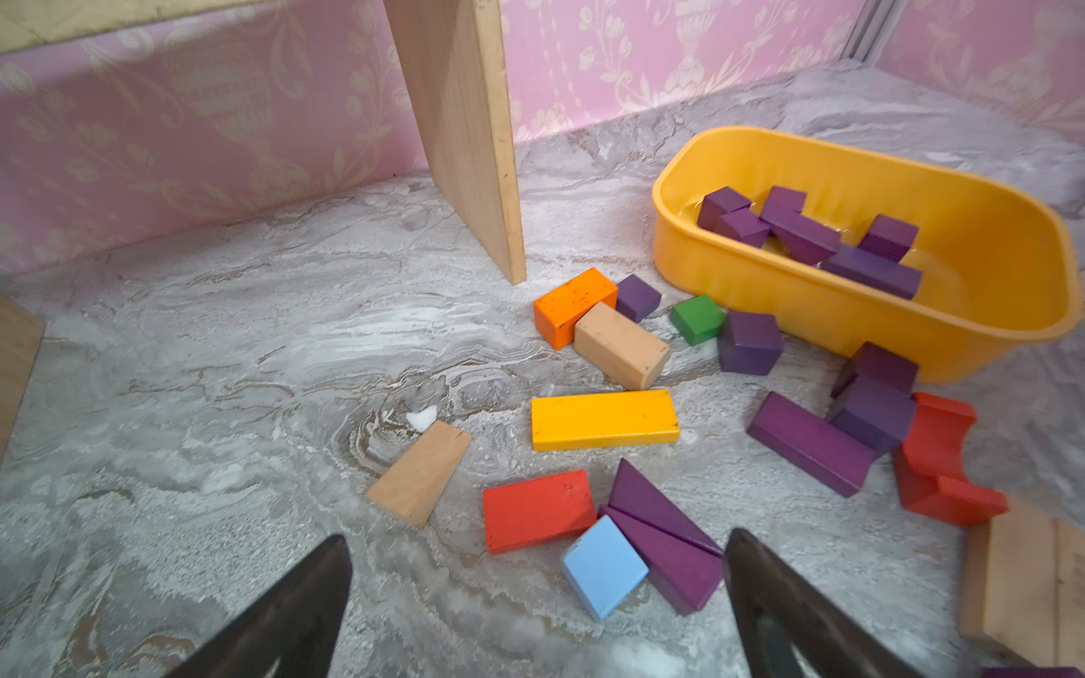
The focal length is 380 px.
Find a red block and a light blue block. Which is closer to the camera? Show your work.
Red block: at (540, 512), depth ≈ 20.8 cm
Light blue block: at (604, 568), depth ≈ 17.8 cm
Compare the depths: 17.8 < 20.8
Closer: light blue block
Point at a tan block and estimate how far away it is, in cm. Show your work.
Pixel: (619, 347)
Edge pixels: (577, 321), (659, 374)
Size in the image = √((659 - 577)² + (374 - 321)²) = 98 px
Physical size ≈ 6.3 cm
Distance = focal length · physical size / size in the image = 380 · 6.3 / 98 = 24.4 cm
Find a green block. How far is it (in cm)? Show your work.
Pixel: (695, 316)
Edge pixels: (677, 328), (723, 309)
Size in the image = √((723 - 677)² + (328 - 309)²) = 50 px
Physical size ≈ 3.7 cm
Distance = focal length · physical size / size in the image = 380 · 3.7 / 50 = 28.1 cm
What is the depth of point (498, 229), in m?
0.304
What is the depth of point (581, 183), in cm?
42.4
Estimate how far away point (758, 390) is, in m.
0.261
